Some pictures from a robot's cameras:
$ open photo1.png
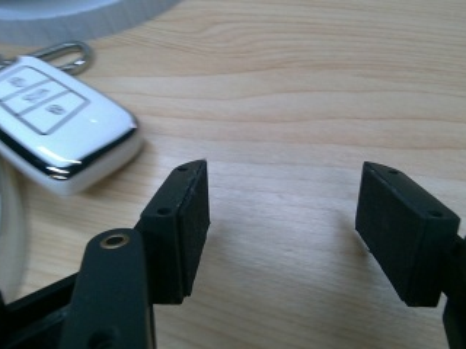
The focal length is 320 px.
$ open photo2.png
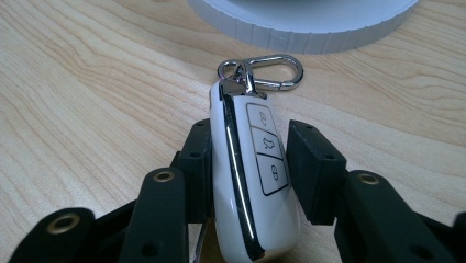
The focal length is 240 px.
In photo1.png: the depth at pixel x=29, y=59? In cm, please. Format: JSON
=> {"estimate_cm": 14}
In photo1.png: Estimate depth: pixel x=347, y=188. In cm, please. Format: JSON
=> {"estimate_cm": 12}
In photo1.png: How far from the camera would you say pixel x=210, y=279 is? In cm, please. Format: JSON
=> {"estimate_cm": 11}
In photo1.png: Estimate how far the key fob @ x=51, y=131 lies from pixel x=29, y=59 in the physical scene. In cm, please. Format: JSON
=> {"estimate_cm": 5}
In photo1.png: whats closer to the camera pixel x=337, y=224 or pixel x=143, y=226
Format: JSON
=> {"estimate": "pixel x=143, y=226"}
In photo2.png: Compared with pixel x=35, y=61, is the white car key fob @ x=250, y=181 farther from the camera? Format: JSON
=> {"estimate": false}
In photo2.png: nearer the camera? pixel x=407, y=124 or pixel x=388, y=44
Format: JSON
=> {"estimate": "pixel x=407, y=124"}
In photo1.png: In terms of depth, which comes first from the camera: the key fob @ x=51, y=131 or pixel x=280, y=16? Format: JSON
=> {"estimate": "key fob @ x=51, y=131"}
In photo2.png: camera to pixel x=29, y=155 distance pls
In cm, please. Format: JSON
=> {"estimate_cm": 12}
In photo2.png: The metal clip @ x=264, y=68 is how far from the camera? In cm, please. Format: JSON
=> {"estimate_cm": 13}
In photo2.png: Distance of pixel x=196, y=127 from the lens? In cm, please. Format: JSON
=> {"estimate_cm": 9}
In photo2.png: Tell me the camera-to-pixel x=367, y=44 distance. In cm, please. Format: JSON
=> {"estimate_cm": 14}
